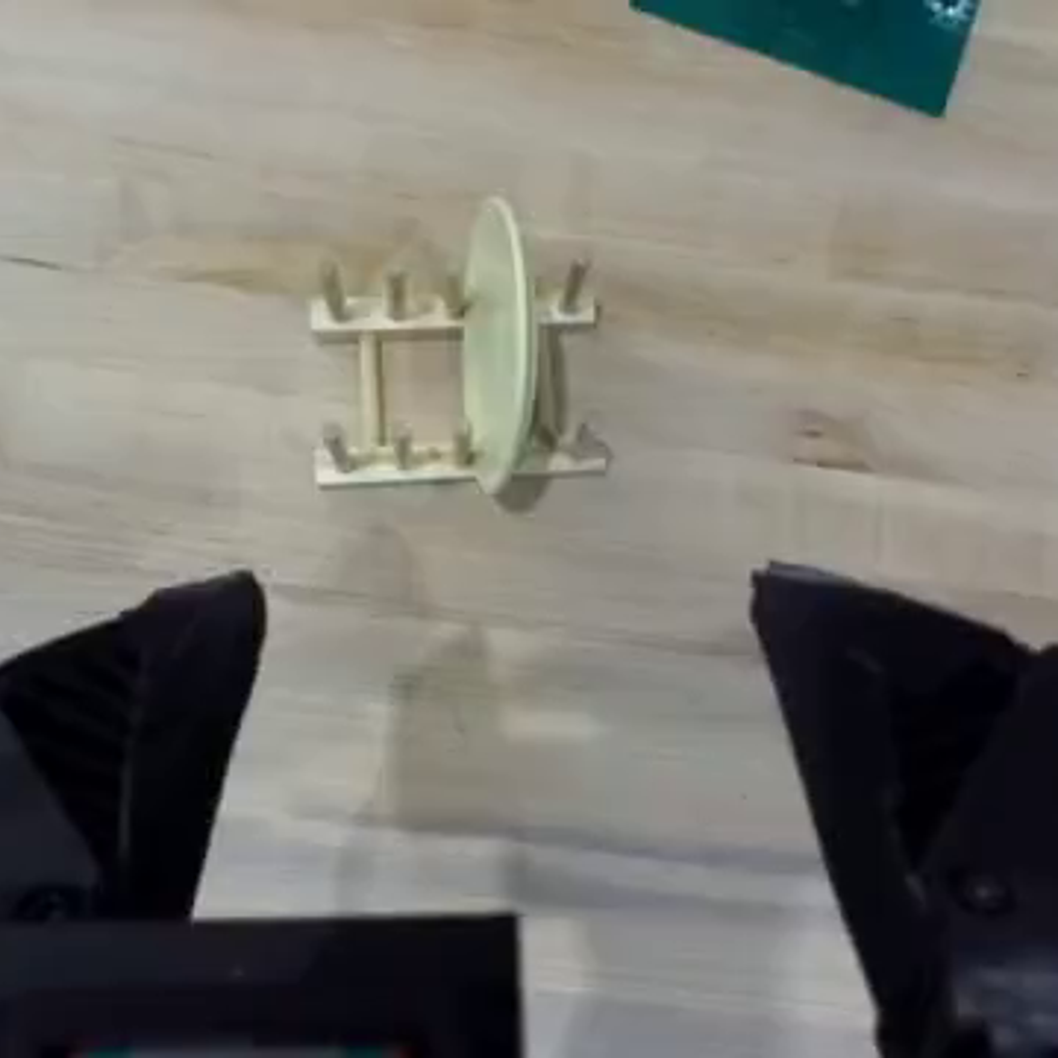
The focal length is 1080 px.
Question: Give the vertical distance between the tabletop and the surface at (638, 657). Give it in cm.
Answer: Approx. 0.0 cm

